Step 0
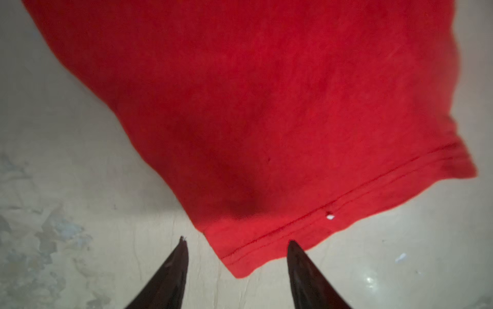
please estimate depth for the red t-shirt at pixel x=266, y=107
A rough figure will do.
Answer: 10 cm
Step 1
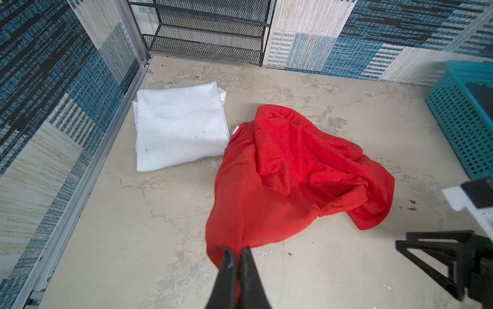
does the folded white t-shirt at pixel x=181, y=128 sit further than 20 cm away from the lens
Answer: Yes
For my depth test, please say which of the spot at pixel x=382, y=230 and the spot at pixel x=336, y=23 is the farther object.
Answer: The spot at pixel x=336, y=23
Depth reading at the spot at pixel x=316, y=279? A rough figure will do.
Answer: 33 cm
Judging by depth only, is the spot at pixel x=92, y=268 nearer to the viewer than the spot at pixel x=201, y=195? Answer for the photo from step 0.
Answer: No
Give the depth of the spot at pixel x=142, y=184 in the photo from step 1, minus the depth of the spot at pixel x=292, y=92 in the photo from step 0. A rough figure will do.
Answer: 30 cm
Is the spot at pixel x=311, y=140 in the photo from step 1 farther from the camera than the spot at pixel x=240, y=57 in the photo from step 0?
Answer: Yes
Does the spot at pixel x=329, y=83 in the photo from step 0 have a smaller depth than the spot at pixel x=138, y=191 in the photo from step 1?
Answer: Yes
